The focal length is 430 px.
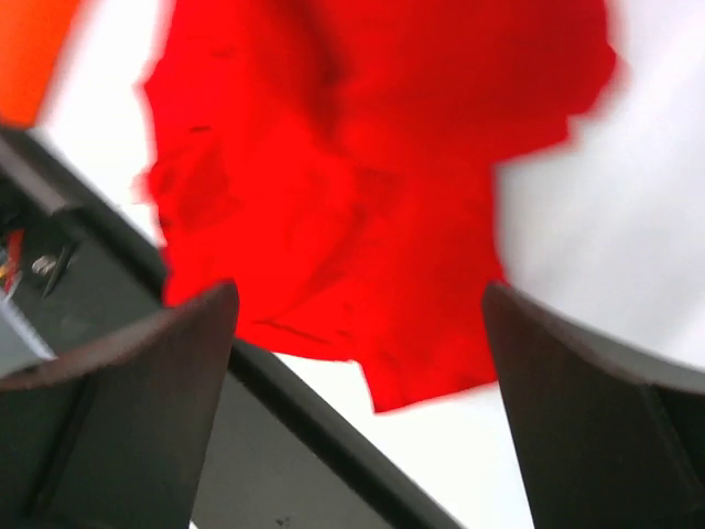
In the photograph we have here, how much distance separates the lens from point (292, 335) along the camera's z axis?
0.31 m

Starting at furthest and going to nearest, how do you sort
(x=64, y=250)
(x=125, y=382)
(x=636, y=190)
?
(x=64, y=250) → (x=636, y=190) → (x=125, y=382)

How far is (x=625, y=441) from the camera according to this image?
7.3cm

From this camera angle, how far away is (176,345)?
10.1 centimetres

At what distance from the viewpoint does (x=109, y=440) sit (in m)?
0.08

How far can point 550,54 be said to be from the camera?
0.24 m

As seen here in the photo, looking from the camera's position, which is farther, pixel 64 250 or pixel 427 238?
pixel 64 250

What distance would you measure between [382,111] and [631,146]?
0.473 ft

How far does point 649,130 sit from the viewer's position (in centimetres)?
23.8

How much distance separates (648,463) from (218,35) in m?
0.36

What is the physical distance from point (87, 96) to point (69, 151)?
2.21 inches

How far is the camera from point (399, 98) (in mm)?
261

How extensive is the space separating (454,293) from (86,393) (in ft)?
0.72

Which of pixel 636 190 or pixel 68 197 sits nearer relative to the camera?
pixel 636 190

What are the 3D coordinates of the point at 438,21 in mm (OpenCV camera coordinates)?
(47, -143, 249)

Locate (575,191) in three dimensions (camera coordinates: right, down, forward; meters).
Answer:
(0.127, -0.045, 0.250)

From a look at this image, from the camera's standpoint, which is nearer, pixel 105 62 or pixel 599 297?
pixel 599 297

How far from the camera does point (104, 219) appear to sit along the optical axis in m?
0.39

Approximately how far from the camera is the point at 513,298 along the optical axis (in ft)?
0.41

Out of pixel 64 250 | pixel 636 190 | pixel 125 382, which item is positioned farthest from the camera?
pixel 64 250

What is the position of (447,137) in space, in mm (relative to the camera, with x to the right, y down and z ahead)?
(54, -78, 256)

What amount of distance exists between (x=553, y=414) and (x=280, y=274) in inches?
9.00

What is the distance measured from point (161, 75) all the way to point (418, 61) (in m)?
0.23
